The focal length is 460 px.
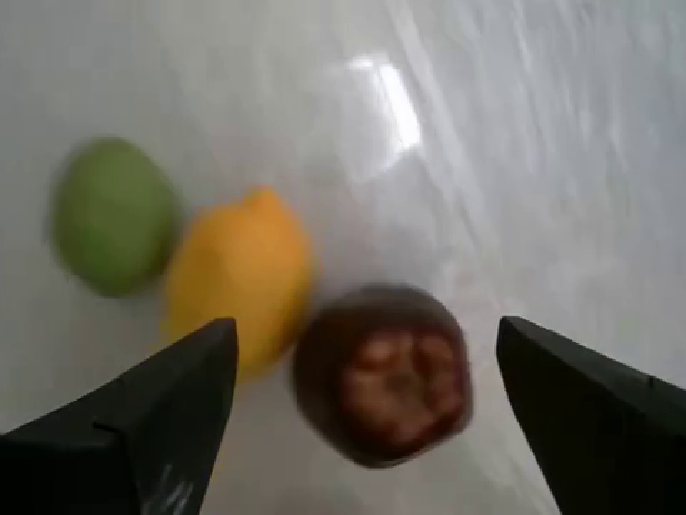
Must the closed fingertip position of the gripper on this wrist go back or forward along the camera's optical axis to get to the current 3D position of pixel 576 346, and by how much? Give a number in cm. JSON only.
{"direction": "back", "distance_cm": 2.0}

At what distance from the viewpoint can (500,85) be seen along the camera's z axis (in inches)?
8.23

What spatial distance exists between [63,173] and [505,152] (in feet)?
0.654

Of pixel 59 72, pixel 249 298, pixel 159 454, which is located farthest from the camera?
pixel 59 72

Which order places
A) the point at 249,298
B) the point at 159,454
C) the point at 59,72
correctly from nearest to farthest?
1. the point at 159,454
2. the point at 249,298
3. the point at 59,72

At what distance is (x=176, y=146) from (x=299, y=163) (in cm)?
5.6

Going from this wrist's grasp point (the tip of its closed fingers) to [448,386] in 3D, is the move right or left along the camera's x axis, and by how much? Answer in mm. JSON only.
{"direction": "right", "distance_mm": 28}

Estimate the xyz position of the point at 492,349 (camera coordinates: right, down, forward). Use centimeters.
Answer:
(7.0, 4.3, 22.0)

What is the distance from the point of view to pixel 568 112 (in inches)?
8.34

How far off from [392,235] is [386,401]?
3.38 inches

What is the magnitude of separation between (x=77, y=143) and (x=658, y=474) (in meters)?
0.227

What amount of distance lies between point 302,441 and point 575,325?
0.459 ft

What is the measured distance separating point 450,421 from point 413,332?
33 mm

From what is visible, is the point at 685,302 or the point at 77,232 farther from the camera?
the point at 685,302

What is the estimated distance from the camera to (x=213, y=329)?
0.096 metres

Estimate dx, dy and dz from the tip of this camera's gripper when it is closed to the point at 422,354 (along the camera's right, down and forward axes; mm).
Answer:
(19, 12, 39)

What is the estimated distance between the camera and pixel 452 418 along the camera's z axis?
0.501 feet

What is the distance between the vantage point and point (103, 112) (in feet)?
0.659

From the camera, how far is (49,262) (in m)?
0.206

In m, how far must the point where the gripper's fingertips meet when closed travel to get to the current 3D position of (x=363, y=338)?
0.041

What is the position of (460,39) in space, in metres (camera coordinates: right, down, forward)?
(0.052, -0.096, 0.206)

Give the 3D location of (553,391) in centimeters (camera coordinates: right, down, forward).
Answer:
(3.8, 2.4, 8.5)

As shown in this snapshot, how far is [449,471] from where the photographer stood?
0.224 m

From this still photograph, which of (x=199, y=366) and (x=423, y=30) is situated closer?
(x=199, y=366)

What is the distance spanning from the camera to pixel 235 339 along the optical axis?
0.103m

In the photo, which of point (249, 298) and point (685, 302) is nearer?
point (249, 298)

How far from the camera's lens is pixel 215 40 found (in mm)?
200
